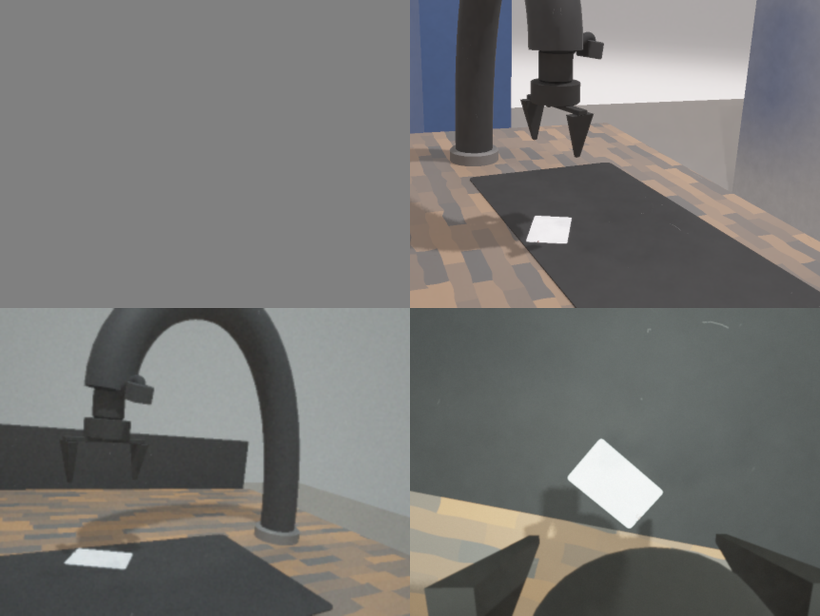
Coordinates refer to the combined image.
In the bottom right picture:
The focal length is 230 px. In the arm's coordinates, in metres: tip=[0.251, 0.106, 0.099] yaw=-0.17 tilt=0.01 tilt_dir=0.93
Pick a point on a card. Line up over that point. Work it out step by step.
Card: pixel (615, 483)
Spot straight below the gripper: (618, 483)
Error right in the image ≈ -0.003 m
Error up in the image ≈ -0.001 m
Image right, in the arm's axes = (cos(yaw), sin(yaw)) = (cos(-0.17), sin(-0.17)) = (0.986, -0.169)
Image up, in the arm's axes = (-sin(yaw), cos(yaw)) = (0.169, 0.986)
Move = error right × image right + error up × image up = -0.003 × (0.986, -0.169) + (-0.001) × (0.169, 0.986) = (-0.003, 0.000) m
Target = tip + move = (0.251, 0.106) + (-0.003, 0.000) = (0.248, 0.106) m
Distance to move = √((-0.003)² + 0.000²) = 0.003 m
Lined up to begin with (within 0.02 m)? 0.003 < 0.02, so yes
